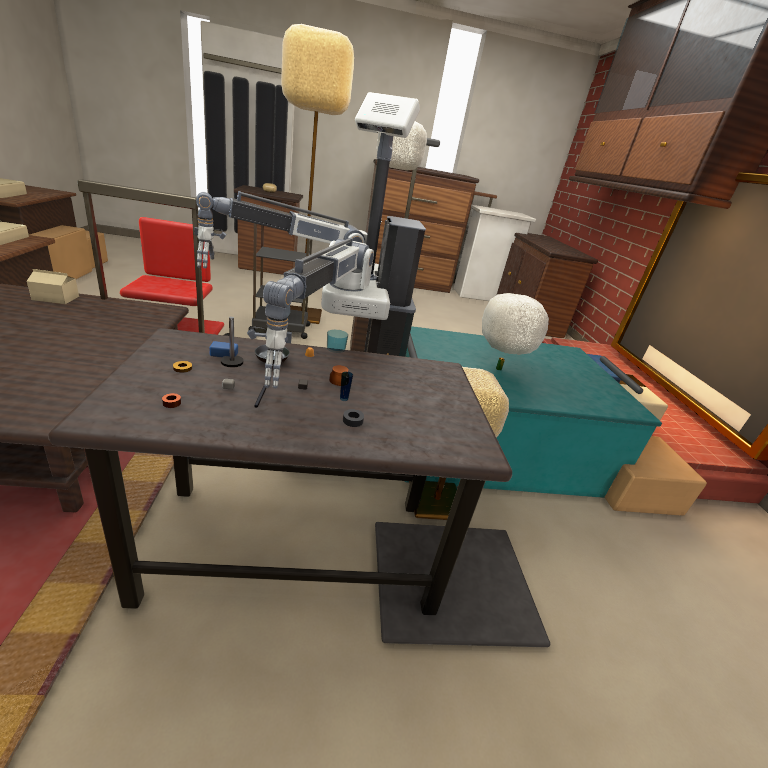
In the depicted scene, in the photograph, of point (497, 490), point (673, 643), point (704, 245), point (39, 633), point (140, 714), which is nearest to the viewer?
point (140, 714)

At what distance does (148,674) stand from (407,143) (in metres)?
2.967

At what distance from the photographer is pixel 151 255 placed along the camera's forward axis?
2847 millimetres

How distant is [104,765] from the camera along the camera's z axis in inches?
44.35

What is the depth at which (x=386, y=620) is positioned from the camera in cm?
156.5

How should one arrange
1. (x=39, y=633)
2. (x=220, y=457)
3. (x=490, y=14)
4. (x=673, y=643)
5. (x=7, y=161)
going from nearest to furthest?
(x=220, y=457) < (x=39, y=633) < (x=673, y=643) < (x=7, y=161) < (x=490, y=14)

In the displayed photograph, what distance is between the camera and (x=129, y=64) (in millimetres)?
4666

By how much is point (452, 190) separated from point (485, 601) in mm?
4573

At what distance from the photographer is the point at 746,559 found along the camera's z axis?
2185mm

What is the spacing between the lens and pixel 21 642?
1.323 m

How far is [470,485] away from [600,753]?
0.956 metres

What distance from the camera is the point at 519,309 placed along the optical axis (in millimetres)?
2121

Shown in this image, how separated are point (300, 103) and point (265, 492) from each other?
2757 millimetres

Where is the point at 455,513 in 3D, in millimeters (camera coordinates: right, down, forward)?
(230, 416, 1355)

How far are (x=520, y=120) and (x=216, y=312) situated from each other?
4318 mm

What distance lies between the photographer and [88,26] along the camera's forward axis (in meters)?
4.488

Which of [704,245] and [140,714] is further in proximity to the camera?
[704,245]

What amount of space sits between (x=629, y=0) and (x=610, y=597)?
471.4cm

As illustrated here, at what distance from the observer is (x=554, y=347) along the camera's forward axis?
2.876m

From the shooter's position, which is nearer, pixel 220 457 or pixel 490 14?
pixel 220 457

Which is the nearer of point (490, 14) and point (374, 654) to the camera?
point (374, 654)

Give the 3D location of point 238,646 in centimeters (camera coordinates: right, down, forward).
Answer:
(-49.5, 89.3, 143.4)

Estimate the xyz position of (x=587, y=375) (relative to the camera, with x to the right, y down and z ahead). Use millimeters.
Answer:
(1229, -51, 2545)
